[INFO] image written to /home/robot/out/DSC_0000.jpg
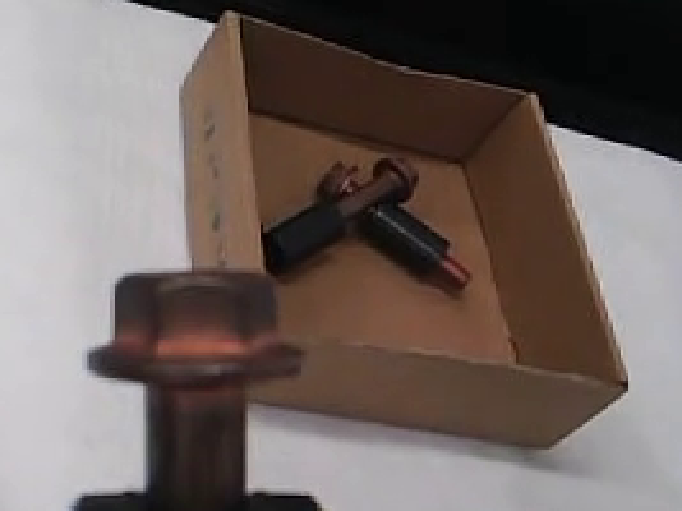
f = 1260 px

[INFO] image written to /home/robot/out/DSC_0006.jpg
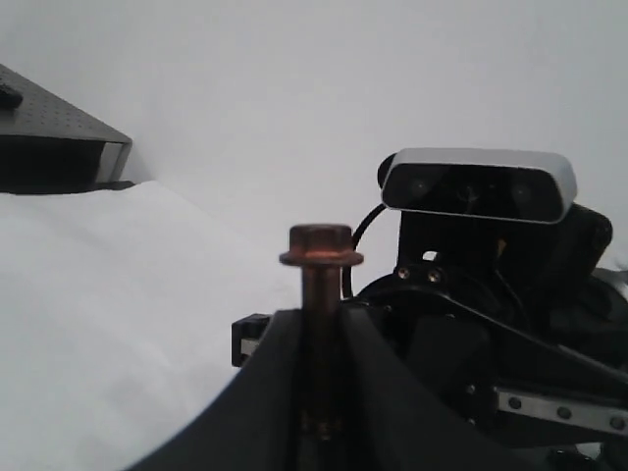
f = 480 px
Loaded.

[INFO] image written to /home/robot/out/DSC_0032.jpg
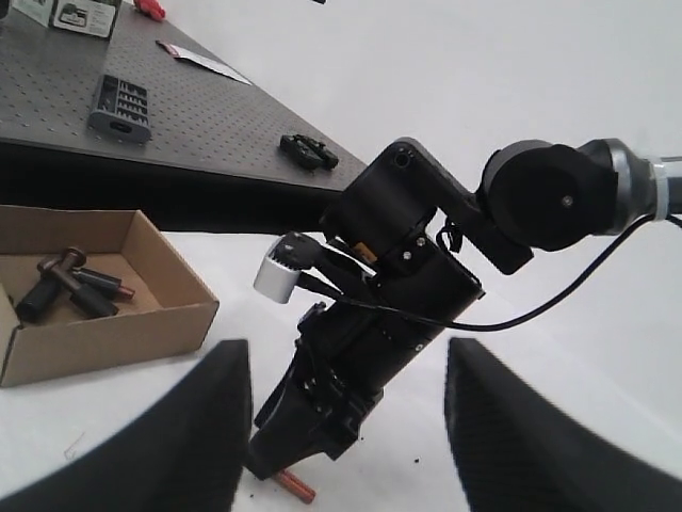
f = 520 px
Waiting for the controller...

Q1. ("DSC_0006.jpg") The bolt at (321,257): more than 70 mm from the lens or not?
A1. Yes

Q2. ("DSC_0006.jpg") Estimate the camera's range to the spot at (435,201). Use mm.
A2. Measured from the camera, the spot at (435,201) is 201 mm away.

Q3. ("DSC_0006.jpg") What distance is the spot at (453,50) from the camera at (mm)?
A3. The spot at (453,50) has a depth from the camera of 653 mm.

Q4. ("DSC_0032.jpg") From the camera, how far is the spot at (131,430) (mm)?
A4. The camera is separated from the spot at (131,430) by 80 mm.

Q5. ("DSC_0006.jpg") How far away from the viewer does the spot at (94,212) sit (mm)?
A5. The range from the camera to the spot at (94,212) is 640 mm.

